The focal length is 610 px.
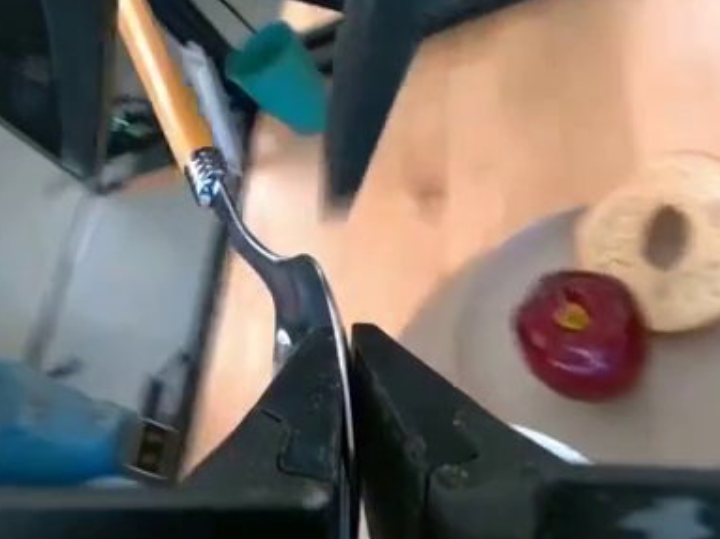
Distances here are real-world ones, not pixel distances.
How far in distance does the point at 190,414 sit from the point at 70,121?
47.4cm

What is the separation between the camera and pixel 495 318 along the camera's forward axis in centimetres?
43.6

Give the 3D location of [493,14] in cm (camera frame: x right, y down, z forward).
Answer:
(12.6, -24.6, 60.3)

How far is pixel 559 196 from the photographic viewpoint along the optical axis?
472mm

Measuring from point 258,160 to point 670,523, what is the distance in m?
0.669

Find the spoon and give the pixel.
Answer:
(234, 220)

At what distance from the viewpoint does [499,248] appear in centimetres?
46.0

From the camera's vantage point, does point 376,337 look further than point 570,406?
No

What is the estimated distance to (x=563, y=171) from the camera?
1.574ft

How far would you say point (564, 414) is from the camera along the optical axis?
15.27 inches

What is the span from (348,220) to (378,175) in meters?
0.052

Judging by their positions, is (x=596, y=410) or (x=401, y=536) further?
(x=596, y=410)

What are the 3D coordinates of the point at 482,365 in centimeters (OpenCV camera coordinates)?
(8.0, 6.4, 42.6)

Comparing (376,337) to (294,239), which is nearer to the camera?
(376,337)

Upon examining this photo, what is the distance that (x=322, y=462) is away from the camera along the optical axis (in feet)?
0.204

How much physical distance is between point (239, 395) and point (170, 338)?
121mm

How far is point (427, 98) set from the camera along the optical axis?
592 millimetres

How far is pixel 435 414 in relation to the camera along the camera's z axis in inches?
2.89
